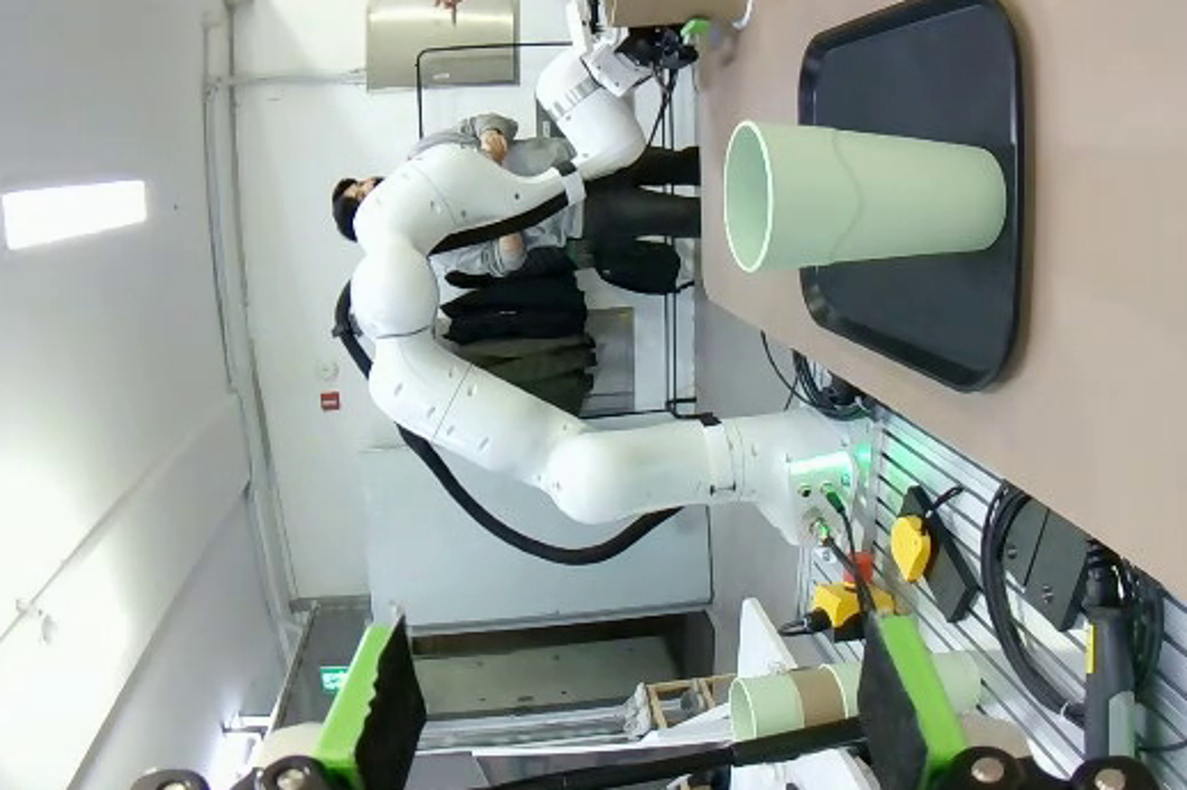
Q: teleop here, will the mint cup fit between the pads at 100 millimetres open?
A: yes
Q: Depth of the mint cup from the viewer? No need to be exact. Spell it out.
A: four hundred thirty-five millimetres
